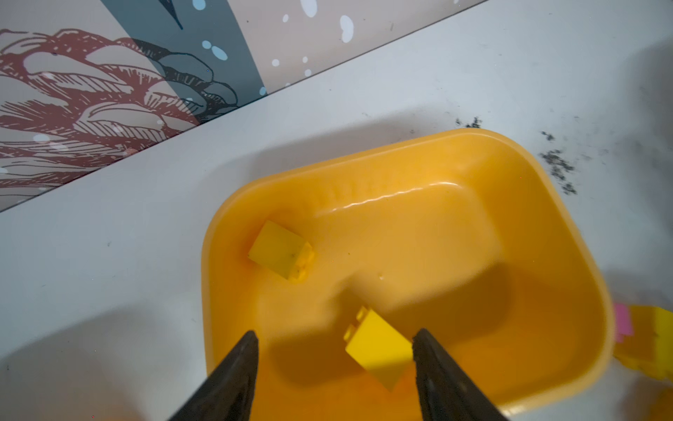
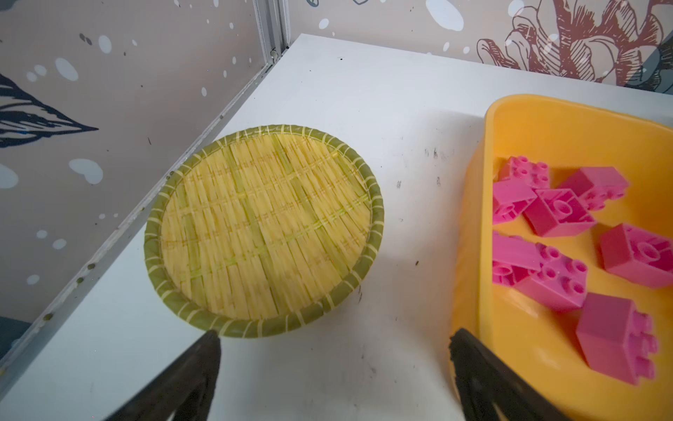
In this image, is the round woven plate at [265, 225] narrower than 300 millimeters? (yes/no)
yes
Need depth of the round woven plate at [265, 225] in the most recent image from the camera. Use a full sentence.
The z-distance from the camera to the round woven plate at [265, 225] in the most recent image is 192 millimeters.
